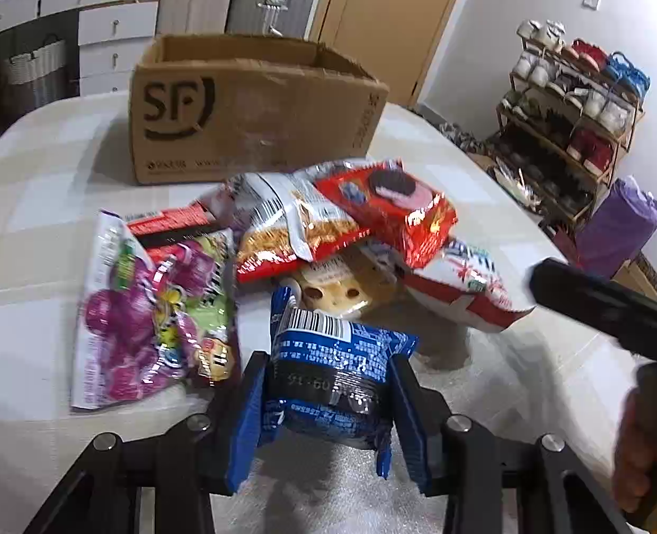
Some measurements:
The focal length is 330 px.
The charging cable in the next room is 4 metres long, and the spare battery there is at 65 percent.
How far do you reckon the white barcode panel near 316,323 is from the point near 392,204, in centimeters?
~11.2 cm
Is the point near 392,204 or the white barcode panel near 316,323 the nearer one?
the white barcode panel
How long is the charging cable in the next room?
4 metres
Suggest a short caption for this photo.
Gripper at a snack-covered table
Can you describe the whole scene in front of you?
A black gripper with blue inner pads is around a blue snack packet above a table with a pale checked cover. Other colourful packets are piled behind it, near an open cardboard box. A rack of shoes, a purple bag and white drawers are visible in the background.
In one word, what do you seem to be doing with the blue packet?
Grasping
